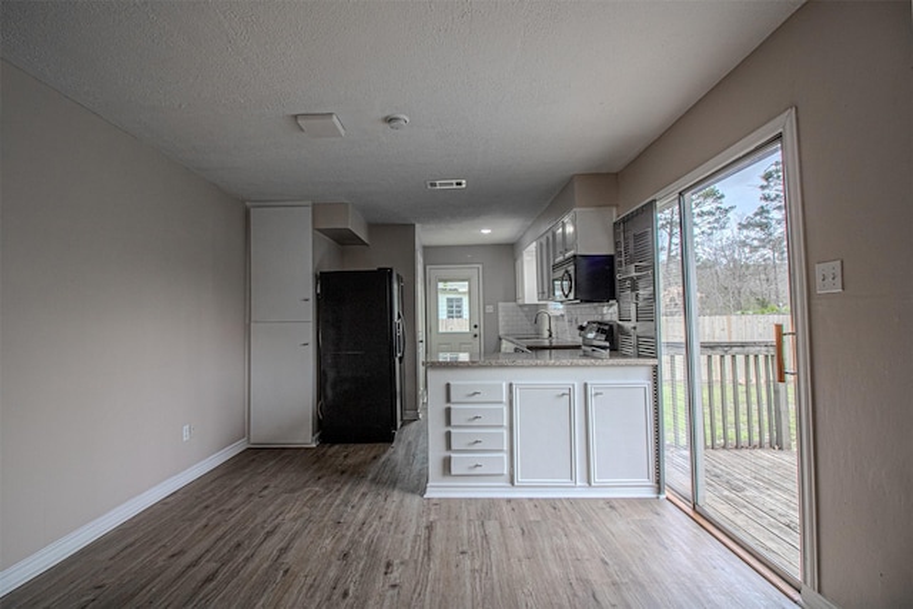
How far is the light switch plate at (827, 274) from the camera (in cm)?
154.3
